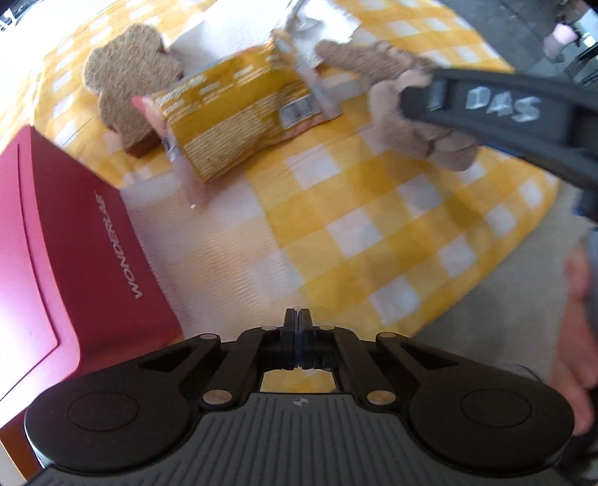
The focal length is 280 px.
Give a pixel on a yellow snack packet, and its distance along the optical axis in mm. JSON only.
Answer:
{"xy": [239, 120], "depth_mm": 149}

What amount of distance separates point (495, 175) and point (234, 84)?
8.35 inches

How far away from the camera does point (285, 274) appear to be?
16.8cm

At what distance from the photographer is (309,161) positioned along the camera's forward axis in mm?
179

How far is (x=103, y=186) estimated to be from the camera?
5.30 inches

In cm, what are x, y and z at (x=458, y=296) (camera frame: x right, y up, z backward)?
(11.0, -3.3, -17.1)

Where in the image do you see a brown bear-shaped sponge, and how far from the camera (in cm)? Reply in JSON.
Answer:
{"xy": [127, 82], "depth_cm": 14.1}

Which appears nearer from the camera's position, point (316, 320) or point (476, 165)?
point (316, 320)

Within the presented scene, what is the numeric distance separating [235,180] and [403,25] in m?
0.246

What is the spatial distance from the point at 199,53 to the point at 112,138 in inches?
3.78

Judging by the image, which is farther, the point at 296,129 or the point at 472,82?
the point at 296,129

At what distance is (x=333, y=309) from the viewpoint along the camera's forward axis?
0.167 m

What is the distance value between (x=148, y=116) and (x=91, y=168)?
8.8cm

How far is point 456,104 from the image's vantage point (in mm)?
80

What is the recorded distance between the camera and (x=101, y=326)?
0.079 m

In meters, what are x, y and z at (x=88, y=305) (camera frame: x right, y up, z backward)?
(-0.075, -0.020, -0.077)

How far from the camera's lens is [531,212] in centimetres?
18.5

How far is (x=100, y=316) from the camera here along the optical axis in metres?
0.081

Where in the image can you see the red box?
(56,262)

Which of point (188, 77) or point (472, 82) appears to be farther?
point (188, 77)
